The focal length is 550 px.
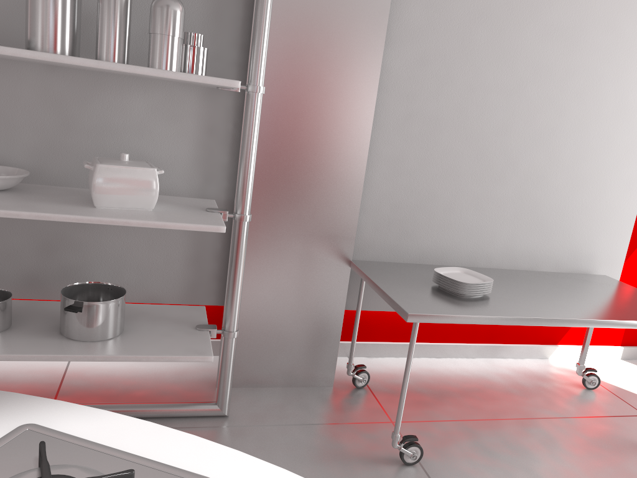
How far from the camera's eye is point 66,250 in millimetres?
2427

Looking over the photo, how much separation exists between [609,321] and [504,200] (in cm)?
85

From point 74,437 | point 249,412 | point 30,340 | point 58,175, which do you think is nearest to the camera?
point 74,437

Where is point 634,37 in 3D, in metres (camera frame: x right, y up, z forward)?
(1.65, 1.05, 2.88)

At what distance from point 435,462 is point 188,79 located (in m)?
1.81

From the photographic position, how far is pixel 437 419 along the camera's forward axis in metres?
2.68

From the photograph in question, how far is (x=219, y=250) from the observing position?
8.53ft

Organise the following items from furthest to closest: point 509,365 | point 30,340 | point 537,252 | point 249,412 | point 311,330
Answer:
point 509,365
point 537,252
point 311,330
point 249,412
point 30,340

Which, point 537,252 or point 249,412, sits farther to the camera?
point 537,252

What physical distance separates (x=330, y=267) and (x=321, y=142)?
1.99 ft

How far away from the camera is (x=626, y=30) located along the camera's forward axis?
2.85 m

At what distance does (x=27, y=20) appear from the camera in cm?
182

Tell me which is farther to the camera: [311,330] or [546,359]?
[546,359]

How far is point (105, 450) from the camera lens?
29.2 inches

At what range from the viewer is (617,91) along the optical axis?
293cm

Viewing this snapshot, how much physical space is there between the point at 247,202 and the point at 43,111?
3.04 feet

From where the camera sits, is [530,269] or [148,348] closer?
[148,348]

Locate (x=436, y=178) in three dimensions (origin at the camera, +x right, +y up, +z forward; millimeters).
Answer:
(596, 304, 2790)

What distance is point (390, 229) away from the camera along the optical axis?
280cm

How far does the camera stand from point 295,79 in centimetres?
242

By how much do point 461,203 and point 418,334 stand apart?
913 millimetres

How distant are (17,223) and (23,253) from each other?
136 millimetres

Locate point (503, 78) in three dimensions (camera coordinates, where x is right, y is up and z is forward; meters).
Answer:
(0.92, 0.80, 2.75)
